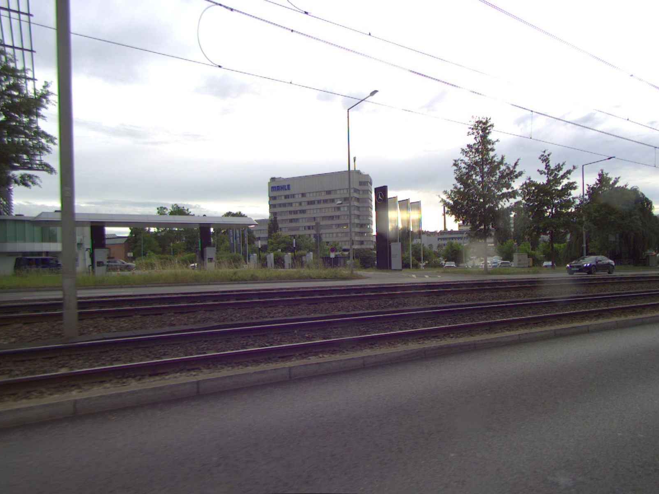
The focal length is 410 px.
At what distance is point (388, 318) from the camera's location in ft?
30.3

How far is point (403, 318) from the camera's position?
939 centimetres

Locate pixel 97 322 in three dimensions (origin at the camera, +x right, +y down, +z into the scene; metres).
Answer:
(-4.21, 1.32, 7.19)

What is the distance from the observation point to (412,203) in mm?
50281

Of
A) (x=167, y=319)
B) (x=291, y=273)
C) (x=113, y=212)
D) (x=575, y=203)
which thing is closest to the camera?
(x=167, y=319)

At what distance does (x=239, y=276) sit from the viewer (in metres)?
22.6

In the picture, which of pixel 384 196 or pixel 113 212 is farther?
pixel 384 196

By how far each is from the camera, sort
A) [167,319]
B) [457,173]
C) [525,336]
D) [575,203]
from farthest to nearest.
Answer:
[575,203] > [457,173] > [167,319] > [525,336]

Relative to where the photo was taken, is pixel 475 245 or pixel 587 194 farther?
pixel 587 194

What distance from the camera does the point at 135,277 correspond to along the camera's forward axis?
20.0 meters

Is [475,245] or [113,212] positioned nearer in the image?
[113,212]

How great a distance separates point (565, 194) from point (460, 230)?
1358 cm

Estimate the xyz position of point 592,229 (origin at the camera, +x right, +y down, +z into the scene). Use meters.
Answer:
(30.02, -1.86, 47.37)

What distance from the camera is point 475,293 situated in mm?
12901

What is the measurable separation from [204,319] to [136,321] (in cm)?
125

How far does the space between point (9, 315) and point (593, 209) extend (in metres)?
53.1

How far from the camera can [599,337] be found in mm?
7259

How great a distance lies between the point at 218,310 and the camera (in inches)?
339

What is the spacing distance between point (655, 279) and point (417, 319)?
1722 cm

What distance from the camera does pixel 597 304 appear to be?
11494mm

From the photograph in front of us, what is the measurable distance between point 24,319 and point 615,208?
52624 mm

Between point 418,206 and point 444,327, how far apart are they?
43.3 m

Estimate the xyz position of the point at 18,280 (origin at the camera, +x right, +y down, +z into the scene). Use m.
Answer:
(-13.53, 1.41, 17.15)
